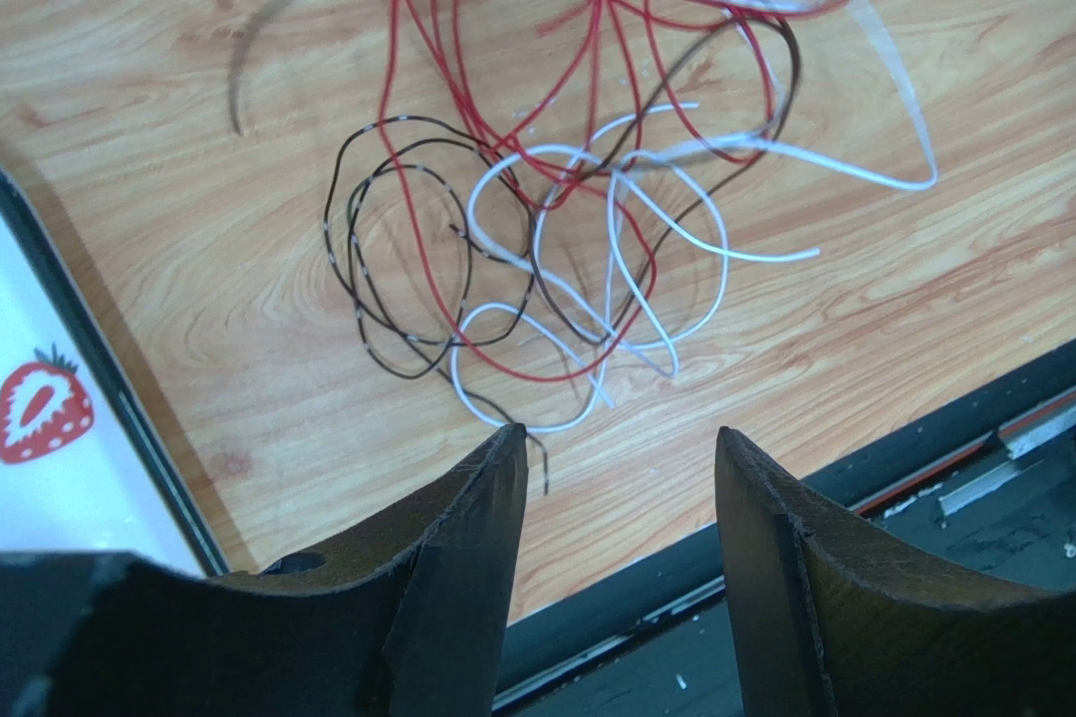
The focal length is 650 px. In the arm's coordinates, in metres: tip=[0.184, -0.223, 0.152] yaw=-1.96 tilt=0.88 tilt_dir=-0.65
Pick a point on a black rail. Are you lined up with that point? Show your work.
Black rail: at (1026, 418)
Going straight down, the gripper lands at: (528, 395)
Error right in the picture: about 0.298 m
Error up in the picture: about -0.020 m
Picture right, in the arm's axes = (cos(yaw), sin(yaw)) = (cos(-1.96), sin(-1.96)) = (-0.379, -0.925)
Picture up, in the arm's axes = (-sin(yaw), cos(yaw)) = (0.925, -0.379)
Move = error right * picture right + error up * picture up = 0.298 * (-0.379, -0.925) + (-0.020) * (0.925, -0.379) = (-0.131, -0.268) m
New position = tip + move = (0.184, -0.223) + (-0.131, -0.268) = (0.053, -0.491) m
Distance to move = sqrt((-0.131)^2 + (-0.268)^2) = 0.298 m
Lined up (within 0.02 m)? 0.298 >= 0.02, so no
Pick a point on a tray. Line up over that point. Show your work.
Tray: at (22, 300)
Going straight down, the gripper lands at: (528, 395)
Error right in the picture: about -0.181 m
Error up in the picture: about 0.038 m
Picture right, in the arm's axes = (cos(yaw), sin(yaw)) = (cos(-1.96), sin(-1.96)) = (-0.379, -0.925)
Picture up, in the arm's axes = (-sin(yaw), cos(yaw)) = (0.925, -0.379)
Move = error right * picture right + error up * picture up = -0.181 * (-0.379, -0.925) + 0.038 * (0.925, -0.379) = (0.104, 0.153) m
New position = tip + move = (0.184, -0.223) + (0.104, 0.153) = (0.288, -0.070) m
Distance to move = sqrt(0.104^2 + 0.153^2) = 0.185 m
Lined up already (within 0.02 m)? 0.185 >= 0.02, so no
